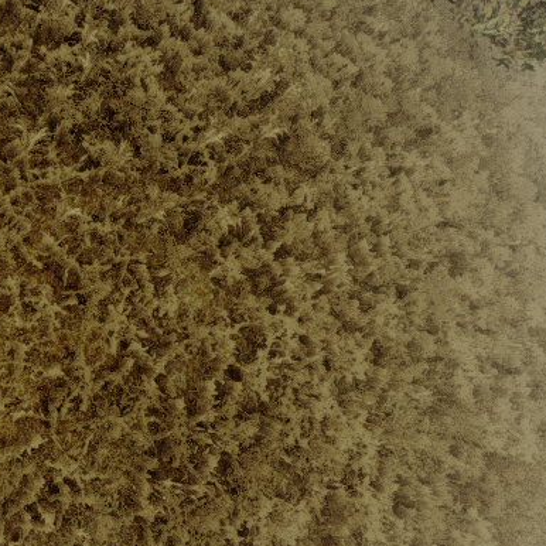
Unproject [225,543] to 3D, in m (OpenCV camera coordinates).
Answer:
(-0.54, 2.68, 5.04)

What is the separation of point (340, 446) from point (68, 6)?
620 cm

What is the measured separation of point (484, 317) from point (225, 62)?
5895 millimetres

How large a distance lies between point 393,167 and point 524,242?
2.97 meters

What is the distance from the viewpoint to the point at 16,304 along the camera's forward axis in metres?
4.00

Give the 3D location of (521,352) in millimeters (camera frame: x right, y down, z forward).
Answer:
(4360, 1318, 9288)

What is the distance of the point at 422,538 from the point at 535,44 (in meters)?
7.24

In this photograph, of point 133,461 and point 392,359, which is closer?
point 133,461

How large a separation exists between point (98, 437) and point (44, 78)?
12.7 ft

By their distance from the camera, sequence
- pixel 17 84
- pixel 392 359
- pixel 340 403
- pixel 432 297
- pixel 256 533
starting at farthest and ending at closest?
pixel 432 297 > pixel 392 359 > pixel 340 403 > pixel 256 533 > pixel 17 84

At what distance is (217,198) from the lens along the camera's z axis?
18.4ft

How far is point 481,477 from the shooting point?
809cm

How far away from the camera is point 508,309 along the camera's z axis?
8537mm

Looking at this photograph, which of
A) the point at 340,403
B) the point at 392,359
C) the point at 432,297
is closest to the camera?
the point at 340,403

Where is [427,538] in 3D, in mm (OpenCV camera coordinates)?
(1852, 3247, 6672)

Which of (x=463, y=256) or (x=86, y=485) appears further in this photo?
(x=463, y=256)

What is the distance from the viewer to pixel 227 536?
16.7 feet

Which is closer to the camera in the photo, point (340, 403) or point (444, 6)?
point (340, 403)

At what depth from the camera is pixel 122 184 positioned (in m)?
5.12

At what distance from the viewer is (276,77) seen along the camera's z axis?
6.07 meters

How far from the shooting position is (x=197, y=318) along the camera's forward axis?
18.0 ft

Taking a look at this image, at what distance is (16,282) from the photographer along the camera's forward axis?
411 centimetres

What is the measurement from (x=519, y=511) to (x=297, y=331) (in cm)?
440
